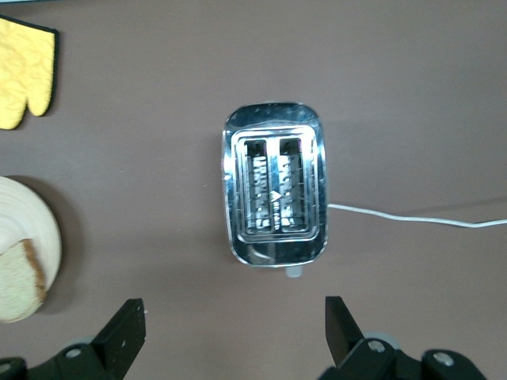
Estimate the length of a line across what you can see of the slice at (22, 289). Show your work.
Physical size ~ 16.1 cm
Edges: (22, 240), (22, 318)
Size in the image = 318 - 240 = 78 px
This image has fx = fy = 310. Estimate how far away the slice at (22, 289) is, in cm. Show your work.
Depth = focal length * physical size / size in the image = 310 * 16.1 / 78 = 64.0 cm
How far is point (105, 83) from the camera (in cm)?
64.2
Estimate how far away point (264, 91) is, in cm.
63.2
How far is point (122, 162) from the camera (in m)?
0.648
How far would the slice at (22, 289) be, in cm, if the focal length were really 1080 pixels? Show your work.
Depth = focal length * physical size / size in the image = 1080 * 16.1 / 78 = 222.9 cm
